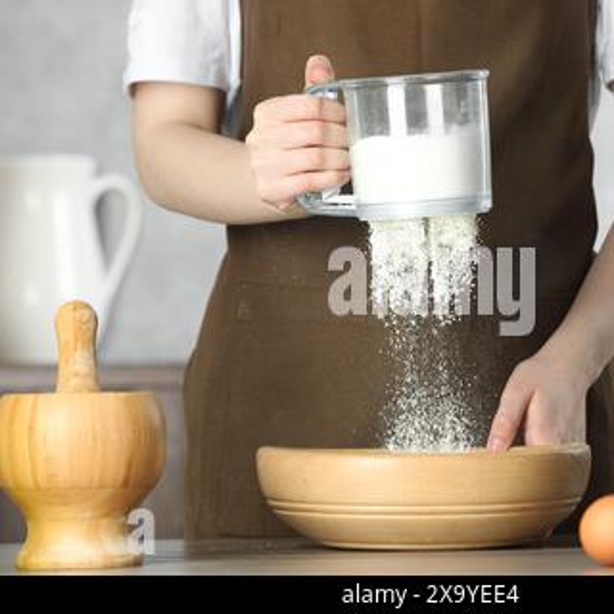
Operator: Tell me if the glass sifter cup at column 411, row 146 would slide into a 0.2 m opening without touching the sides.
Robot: yep
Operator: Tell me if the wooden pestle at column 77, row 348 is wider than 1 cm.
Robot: yep
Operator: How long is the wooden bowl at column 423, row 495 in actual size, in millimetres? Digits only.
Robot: 227
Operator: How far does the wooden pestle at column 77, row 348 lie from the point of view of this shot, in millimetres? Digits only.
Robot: 1884
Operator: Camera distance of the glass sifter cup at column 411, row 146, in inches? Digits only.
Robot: 76.6
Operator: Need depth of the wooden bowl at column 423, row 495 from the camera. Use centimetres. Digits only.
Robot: 191.2
